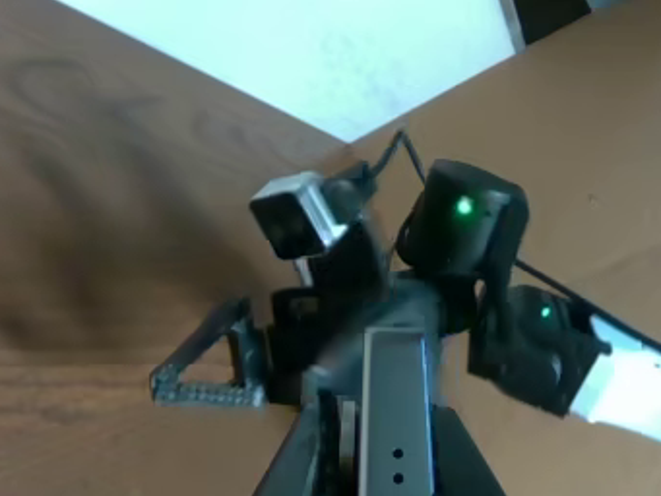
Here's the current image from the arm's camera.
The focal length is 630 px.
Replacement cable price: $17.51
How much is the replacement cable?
The replacement cable costs $17.51.
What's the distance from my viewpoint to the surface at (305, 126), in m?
1.058
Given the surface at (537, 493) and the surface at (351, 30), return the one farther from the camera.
surface at (537, 493)
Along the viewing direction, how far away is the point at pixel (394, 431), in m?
0.083
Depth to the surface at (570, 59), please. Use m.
1.039
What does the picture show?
A blurry close-up of a black robotic mechanism with two green lights, above a brown surface with a white area at the top.
